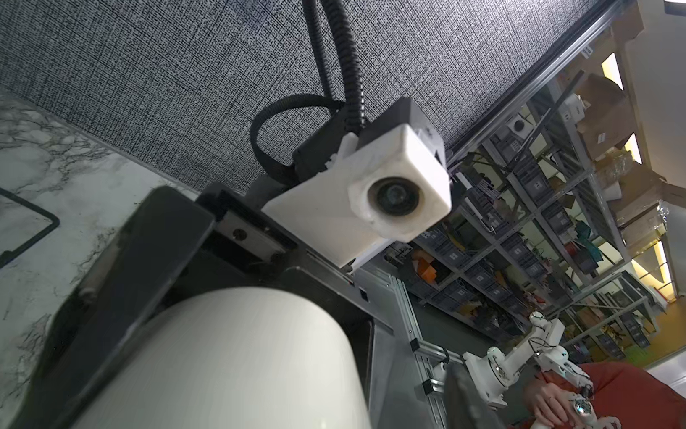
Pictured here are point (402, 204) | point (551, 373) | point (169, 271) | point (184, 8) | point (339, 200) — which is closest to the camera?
point (169, 271)

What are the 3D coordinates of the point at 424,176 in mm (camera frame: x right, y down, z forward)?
(28, -12, 94)

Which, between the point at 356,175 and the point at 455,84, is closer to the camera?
the point at 356,175

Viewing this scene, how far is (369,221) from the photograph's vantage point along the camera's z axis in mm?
112

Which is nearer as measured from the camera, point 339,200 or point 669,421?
point 339,200

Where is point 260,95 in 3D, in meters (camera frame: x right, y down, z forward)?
(-0.160, -0.223, 0.594)

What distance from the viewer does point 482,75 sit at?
0.608 meters

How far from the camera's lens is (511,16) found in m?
0.544

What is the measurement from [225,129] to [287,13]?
9.64 inches

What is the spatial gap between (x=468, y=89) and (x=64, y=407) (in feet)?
2.386

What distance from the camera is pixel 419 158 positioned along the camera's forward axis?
93mm

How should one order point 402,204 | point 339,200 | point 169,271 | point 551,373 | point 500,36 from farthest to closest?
point 551,373, point 500,36, point 339,200, point 402,204, point 169,271

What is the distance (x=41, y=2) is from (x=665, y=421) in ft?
4.819

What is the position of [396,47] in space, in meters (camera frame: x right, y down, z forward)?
(0.111, -0.313, 0.560)

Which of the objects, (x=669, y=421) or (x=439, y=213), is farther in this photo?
(x=669, y=421)

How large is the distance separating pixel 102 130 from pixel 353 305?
2.248 ft

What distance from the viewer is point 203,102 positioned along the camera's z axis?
594 millimetres

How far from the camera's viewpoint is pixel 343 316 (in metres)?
0.138

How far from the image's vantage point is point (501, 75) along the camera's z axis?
611 mm

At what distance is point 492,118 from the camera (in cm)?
64.4

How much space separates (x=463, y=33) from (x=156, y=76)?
1.936ft

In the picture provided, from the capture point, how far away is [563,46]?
1.887ft
